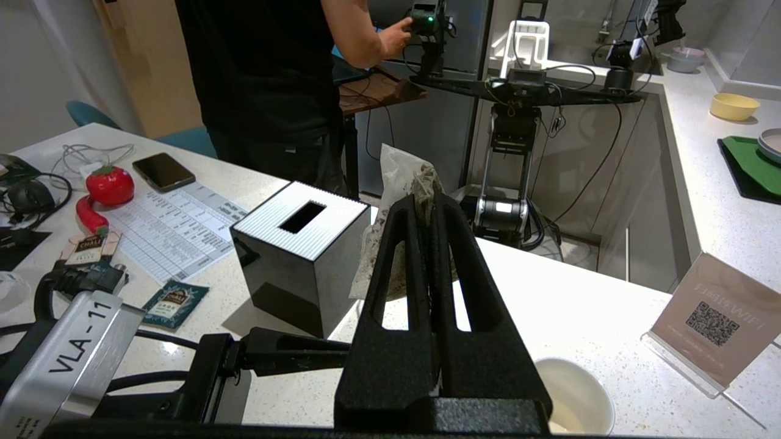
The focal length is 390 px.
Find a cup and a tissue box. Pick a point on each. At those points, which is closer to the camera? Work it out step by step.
Cup: at (584, 412), depth ~ 38.8 cm
Tissue box: at (296, 236), depth ~ 48.3 cm
Compare the depths: 38.8 < 48.3
Closer to the camera: cup
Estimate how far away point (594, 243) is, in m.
1.76
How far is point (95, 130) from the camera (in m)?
1.08
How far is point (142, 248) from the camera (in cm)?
69.4
